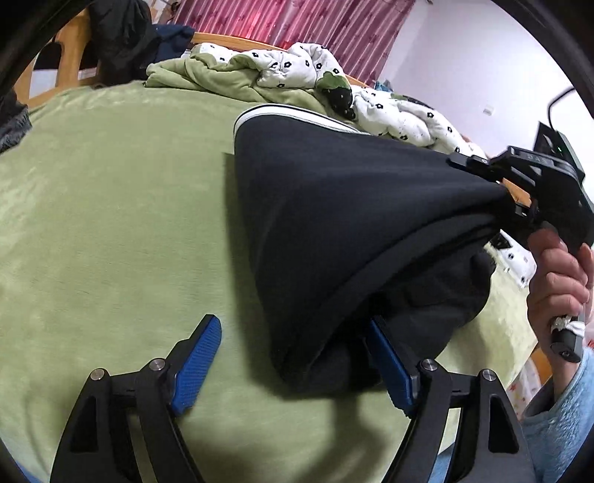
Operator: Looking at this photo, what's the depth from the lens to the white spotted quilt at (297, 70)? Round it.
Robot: About 22 in
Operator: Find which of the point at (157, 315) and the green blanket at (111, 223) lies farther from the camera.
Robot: The green blanket at (111, 223)
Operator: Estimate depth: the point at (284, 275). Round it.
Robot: About 4 in
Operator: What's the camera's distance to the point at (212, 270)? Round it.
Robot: About 5 in
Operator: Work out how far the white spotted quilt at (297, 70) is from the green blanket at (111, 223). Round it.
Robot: About 30 in
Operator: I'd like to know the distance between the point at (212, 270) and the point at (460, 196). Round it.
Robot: About 5 in
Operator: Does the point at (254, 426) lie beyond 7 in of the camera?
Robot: Nope
